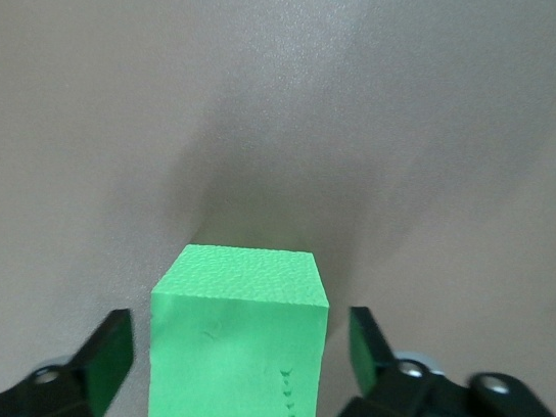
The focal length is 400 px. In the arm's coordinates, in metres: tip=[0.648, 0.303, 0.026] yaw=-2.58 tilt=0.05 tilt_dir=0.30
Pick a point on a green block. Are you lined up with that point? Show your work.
Green block: pixel (240, 314)
Where the gripper would land: (241, 317)
Offset right in the image ≈ 0.004 m
Offset up in the image ≈ 0.015 m
Image right, in the arm's axes = (cos(yaw), sin(yaw)) = (cos(-2.58), sin(-2.58)) = (-0.846, -0.533)
Image up, in the arm's axes = (-sin(yaw), cos(yaw)) = (0.533, -0.846)
Move = offset right × image right + offset up × image up = 0.004 × (-0.846, -0.533) + 0.015 × (0.533, -0.846) = (0.005, -0.015) m
Goal = tip + move = (0.648, 0.303) + (0.005, -0.015) = (0.653, 0.288) m
Length of the move = √(0.005² + (-0.015)²) = 0.016 m
Lined up (within 0.02 m)? 0.016 < 0.02, so yes
